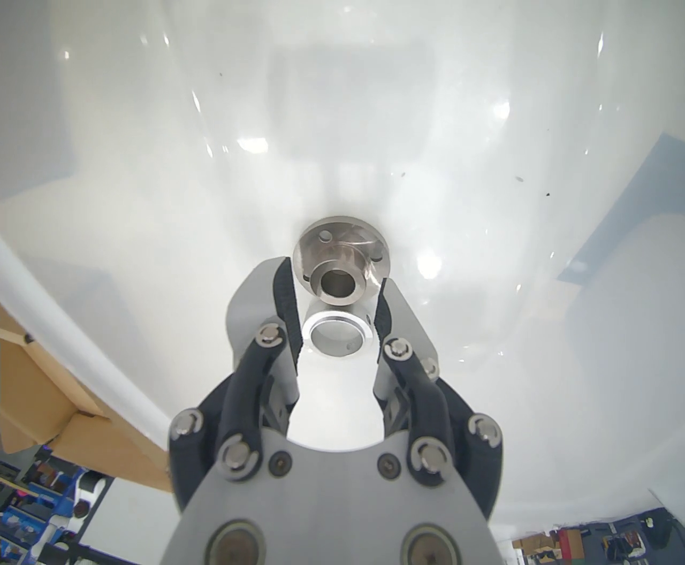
(1) Tell me the distance from the viewpoint to the glossy white tray at (374, 134).
1) 17.1 centimetres
2) 7.5 centimetres
3) 11.4 centimetres
4) 5.0 centimetres
Solution: 3
(2) For the surface at (83, 482) and the bright aluminium collar at (334, 332), which is farther from the camera?
1) the surface at (83, 482)
2) the bright aluminium collar at (334, 332)
Solution: 1
(3) Guess how far the surface at (265, 313) is from the lens.
1) 36.7 centimetres
2) 10.2 centimetres
3) 19.4 centimetres
4) 69.6 centimetres
Solution: 2
(4) Checking: how far is the surface at (75, 141) from my camera right now?
1) 12.9 centimetres
2) 27.3 centimetres
3) 122.5 centimetres
4) 57.8 centimetres
Solution: 1
